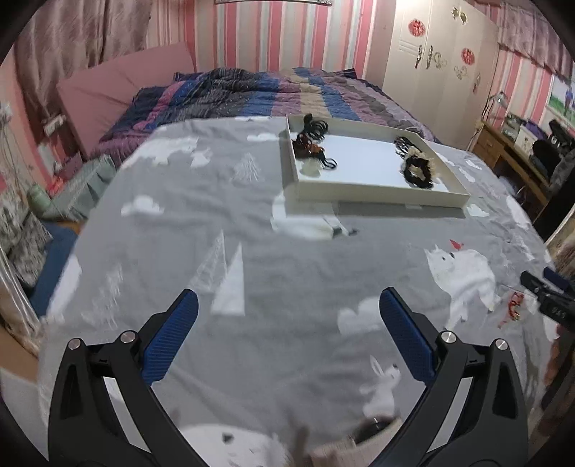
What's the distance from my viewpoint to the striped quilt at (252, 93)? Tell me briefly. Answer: Roughly 1.309 m.
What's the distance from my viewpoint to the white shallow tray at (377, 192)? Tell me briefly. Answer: Roughly 0.292 m.
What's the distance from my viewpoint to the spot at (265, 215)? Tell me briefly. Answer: Roughly 0.278 m.
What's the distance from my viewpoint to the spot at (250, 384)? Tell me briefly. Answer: Roughly 0.152 m.
